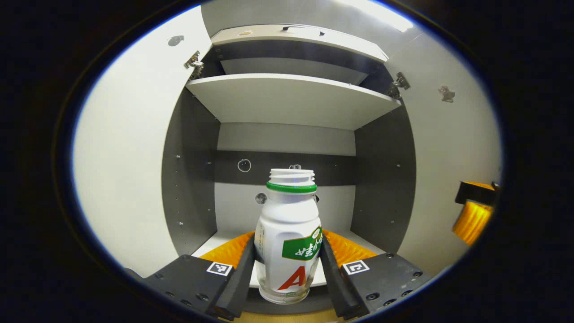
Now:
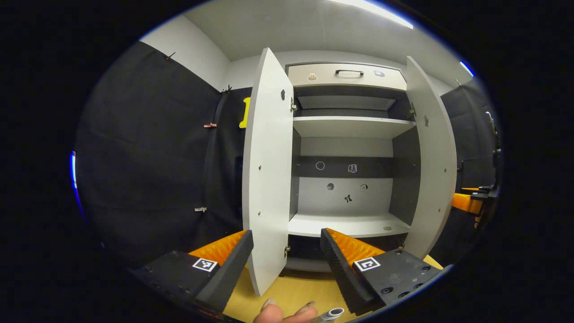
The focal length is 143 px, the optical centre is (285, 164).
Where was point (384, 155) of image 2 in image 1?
[343, 153]
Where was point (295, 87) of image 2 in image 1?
[215, 44]
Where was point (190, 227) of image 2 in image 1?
out of view
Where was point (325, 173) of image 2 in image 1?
[253, 178]
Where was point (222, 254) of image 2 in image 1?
on the gripper
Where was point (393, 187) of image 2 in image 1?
[356, 199]
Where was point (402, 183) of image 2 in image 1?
[372, 191]
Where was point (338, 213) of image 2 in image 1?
hidden
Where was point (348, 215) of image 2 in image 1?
hidden
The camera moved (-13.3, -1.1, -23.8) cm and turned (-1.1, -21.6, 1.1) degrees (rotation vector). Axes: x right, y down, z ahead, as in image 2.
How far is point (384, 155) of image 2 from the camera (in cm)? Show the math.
Match in image 1: (343, 153)
Lens distortion: too large to triangulate
Depth ≈ 60.8 cm
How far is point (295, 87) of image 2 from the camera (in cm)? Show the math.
Match in image 1: (215, 44)
Lens distortion: too large to triangulate
Depth ≈ 49.0 cm
